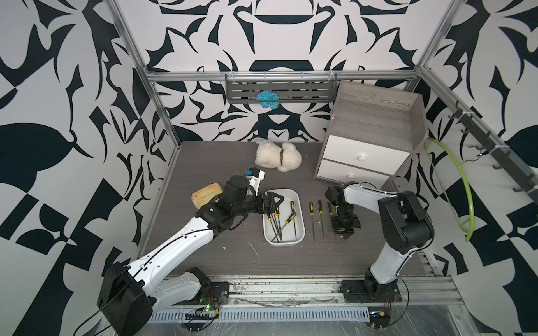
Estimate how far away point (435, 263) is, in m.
0.87
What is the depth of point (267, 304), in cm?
73.6
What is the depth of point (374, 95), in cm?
91.3
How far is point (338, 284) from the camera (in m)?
0.78
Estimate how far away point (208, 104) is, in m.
1.07
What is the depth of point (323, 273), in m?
0.80
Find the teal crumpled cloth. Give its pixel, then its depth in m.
(267, 98), 0.925 m
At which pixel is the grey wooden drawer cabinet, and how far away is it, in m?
(372, 133), 0.823 m
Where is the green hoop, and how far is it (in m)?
(470, 236), 0.654 m
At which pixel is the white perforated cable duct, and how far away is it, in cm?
(341, 312), 71.9 cm
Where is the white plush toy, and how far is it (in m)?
(286, 158), 1.050 m
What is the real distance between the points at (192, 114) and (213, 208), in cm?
71.5
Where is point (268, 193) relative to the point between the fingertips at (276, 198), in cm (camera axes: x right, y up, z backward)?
-2.5, 3.0, 8.0
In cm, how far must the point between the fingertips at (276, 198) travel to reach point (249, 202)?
14.0
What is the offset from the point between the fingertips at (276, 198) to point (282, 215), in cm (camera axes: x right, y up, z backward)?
3.3, -10.4, -18.7
